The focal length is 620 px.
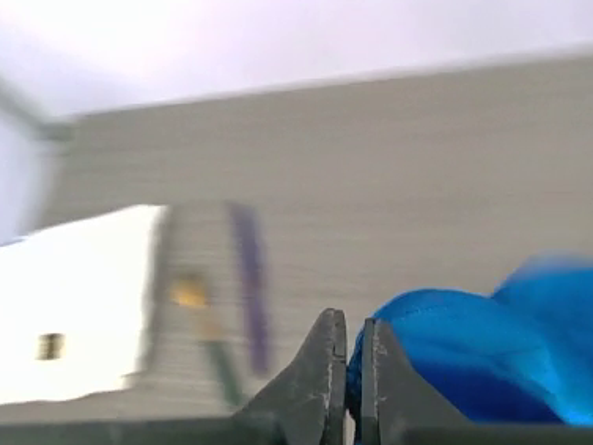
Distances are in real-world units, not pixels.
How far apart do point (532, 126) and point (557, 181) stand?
0.068 meters

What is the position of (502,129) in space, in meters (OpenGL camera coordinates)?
(0.206, 0.093, -0.600)

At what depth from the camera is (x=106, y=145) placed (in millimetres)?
869

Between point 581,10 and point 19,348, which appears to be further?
point 19,348

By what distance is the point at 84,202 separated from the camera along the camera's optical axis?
84.1 centimetres

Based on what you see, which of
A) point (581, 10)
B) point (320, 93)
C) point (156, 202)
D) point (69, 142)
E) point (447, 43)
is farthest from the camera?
point (69, 142)

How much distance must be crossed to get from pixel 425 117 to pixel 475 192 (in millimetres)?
111

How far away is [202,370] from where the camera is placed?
0.644 metres

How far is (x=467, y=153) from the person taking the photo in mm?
607

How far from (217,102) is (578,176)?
1.493 ft

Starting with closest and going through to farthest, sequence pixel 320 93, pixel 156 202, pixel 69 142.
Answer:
pixel 320 93, pixel 156 202, pixel 69 142

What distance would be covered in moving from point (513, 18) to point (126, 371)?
546mm

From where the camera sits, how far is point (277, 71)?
75.3 cm

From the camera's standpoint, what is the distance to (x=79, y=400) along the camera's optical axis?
0.702 metres

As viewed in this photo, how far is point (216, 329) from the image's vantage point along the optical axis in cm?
65.8

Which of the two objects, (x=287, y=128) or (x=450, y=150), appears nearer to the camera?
(x=450, y=150)

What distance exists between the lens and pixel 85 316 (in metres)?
0.722

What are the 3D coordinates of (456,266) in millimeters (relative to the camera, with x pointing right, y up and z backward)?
(150, -41, -562)

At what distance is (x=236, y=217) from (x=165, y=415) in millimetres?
225

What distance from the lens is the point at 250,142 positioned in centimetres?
75.0

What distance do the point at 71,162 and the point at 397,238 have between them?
504 millimetres

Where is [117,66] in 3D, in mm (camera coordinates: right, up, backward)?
(-220, 193, -808)

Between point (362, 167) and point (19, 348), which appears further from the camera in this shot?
point (19, 348)
